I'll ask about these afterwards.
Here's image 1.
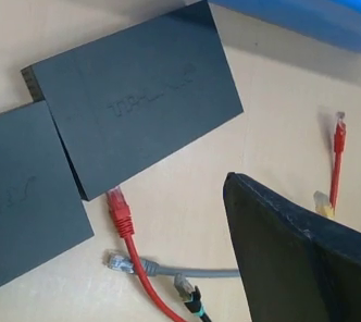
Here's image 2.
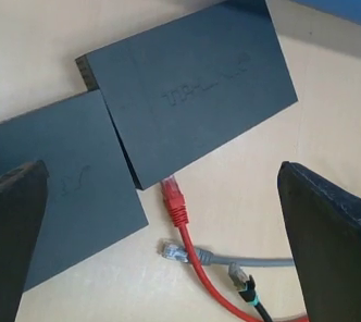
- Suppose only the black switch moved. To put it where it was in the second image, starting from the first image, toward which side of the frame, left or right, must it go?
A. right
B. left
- A. right
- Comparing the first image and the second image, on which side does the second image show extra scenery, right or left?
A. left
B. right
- A. left
